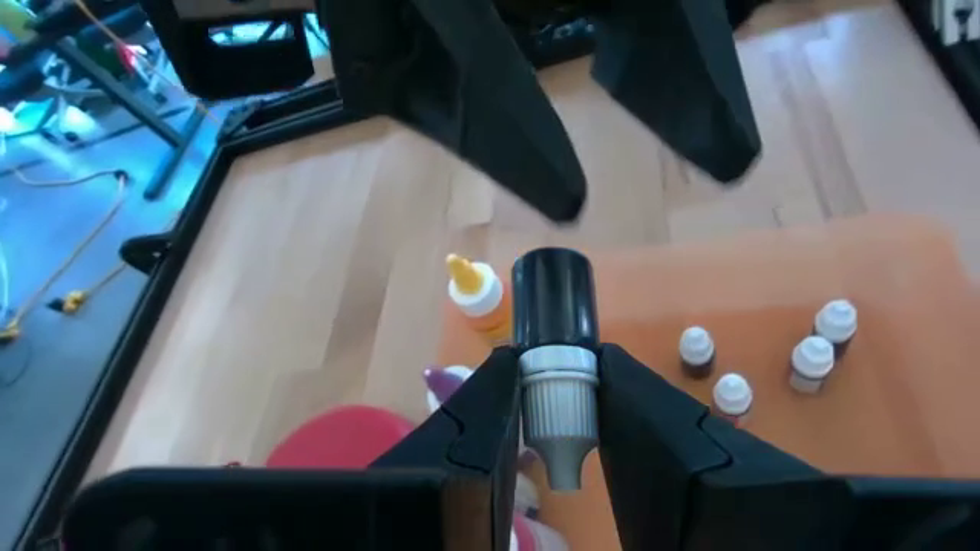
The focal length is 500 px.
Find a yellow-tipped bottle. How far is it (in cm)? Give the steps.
Position in the image: (478, 290)
Endpoints: (461, 310), (501, 281)
Span in the image = sqrt((501 - 461)^2 + (310 - 281)^2) = 49 px
Real span ≈ 2.7 cm
Distance = focal length * real span / span in the image = 500 * 2.7 / 49 = 27.6 cm
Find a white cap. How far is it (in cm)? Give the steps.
Position in the image: (732, 391)
Endpoints: (731, 374), (731, 414)
Span in the image = 414 - 374 = 40 px
Real span ≈ 2.0 cm
Distance = focal length * real span / span in the image = 500 * 2.0 / 40 = 25.0 cm
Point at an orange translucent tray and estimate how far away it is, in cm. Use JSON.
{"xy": [885, 423], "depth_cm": 25.0}
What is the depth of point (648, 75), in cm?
13.1
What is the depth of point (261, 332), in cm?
46.0
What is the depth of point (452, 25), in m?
0.101
